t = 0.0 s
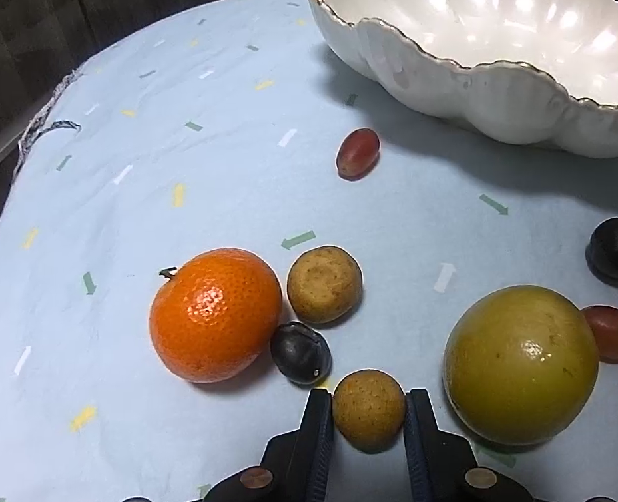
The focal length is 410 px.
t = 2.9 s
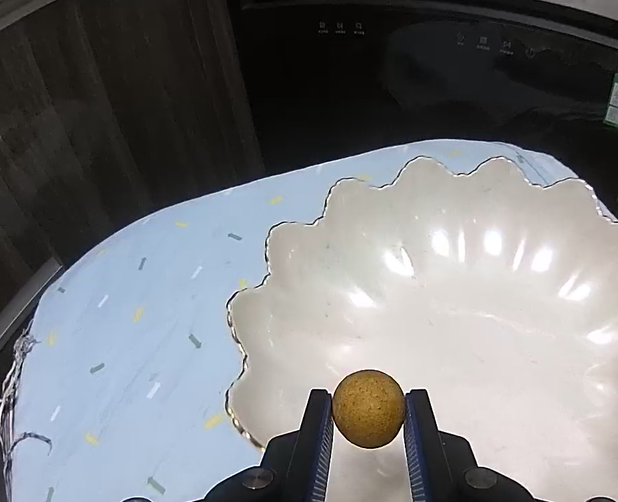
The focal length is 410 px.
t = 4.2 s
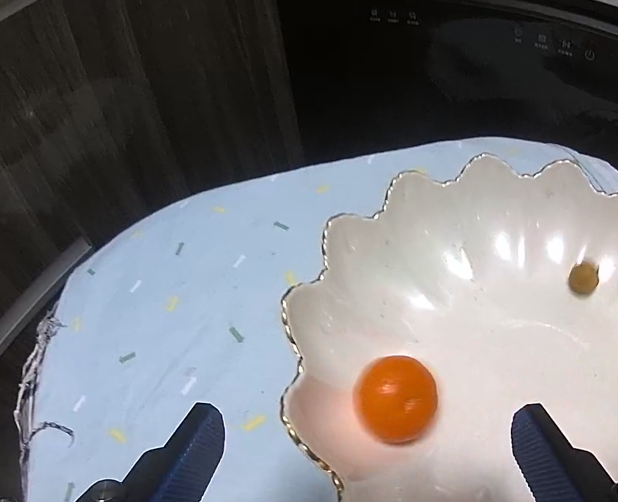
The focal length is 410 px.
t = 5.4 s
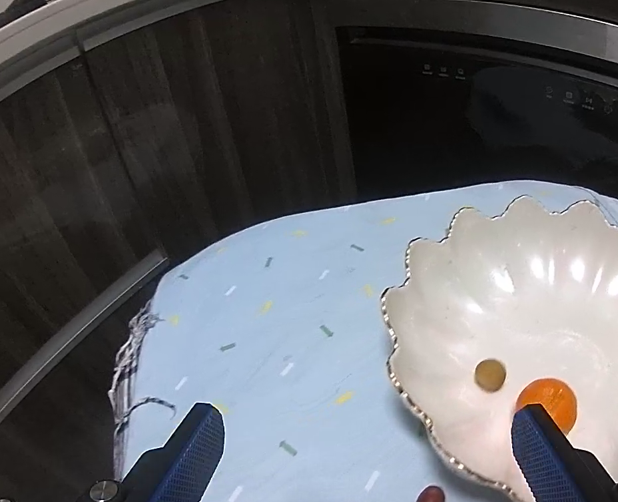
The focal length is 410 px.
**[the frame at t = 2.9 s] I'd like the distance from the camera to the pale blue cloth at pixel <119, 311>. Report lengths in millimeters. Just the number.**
326

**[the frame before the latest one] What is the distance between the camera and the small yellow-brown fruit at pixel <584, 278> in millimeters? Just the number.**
231

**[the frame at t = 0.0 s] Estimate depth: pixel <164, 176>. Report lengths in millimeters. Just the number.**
209

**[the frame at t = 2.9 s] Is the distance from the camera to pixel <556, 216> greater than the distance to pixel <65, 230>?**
no

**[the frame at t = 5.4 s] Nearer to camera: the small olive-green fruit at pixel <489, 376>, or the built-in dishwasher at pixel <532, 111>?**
small olive-green fruit

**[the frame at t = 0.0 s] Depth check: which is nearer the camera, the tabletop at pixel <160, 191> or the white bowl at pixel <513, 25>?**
tabletop

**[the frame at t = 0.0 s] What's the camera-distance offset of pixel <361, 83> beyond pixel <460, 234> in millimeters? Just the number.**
83

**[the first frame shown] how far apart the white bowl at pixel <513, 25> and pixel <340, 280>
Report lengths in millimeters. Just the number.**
300

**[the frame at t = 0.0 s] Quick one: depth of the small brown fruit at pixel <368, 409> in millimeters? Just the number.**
102

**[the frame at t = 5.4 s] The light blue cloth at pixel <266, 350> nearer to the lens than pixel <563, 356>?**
no

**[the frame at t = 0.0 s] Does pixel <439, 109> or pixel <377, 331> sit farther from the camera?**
pixel <439, 109>

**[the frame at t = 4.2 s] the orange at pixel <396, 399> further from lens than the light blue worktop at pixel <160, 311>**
no

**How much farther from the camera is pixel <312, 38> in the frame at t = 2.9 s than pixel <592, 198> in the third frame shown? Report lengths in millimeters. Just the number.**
284

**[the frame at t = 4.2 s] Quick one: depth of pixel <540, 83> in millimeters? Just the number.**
379

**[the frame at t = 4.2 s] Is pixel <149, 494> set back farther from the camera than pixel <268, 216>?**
no

